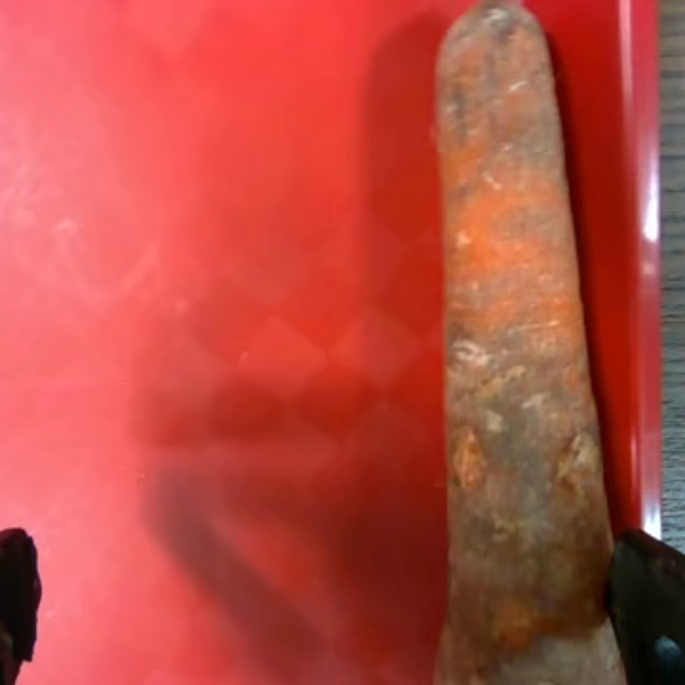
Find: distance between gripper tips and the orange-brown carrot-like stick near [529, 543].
0.033m
